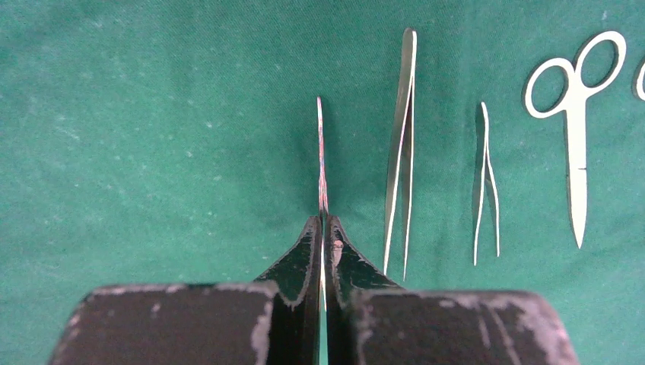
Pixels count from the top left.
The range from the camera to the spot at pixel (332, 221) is 13 cm.
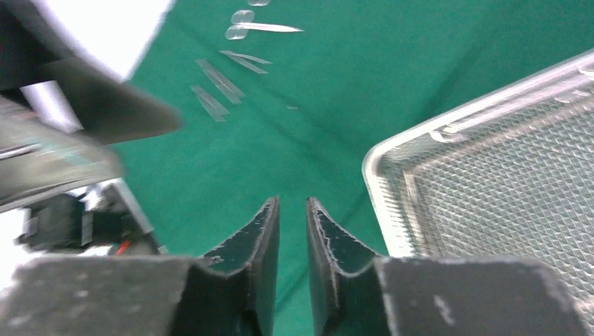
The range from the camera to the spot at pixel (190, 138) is 50 cm.
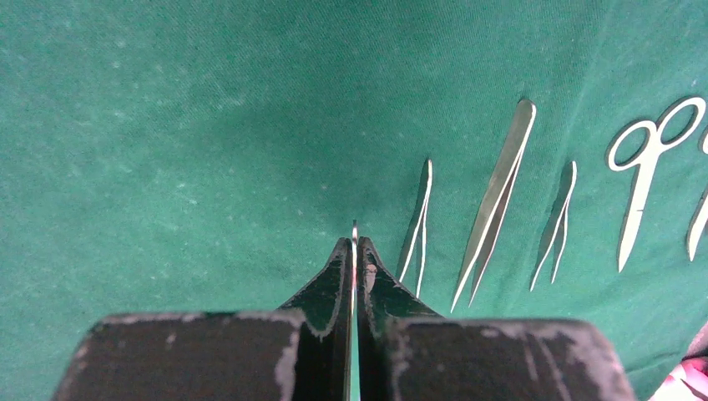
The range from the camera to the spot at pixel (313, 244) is 16 cm.
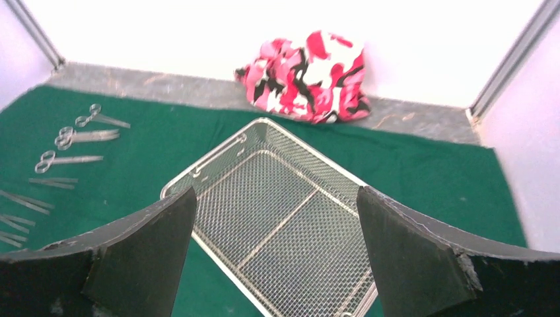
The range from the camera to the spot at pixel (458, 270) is 7 cm.
